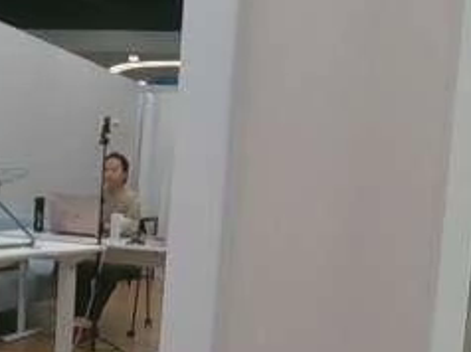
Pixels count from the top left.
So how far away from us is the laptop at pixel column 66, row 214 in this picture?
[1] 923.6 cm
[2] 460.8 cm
2
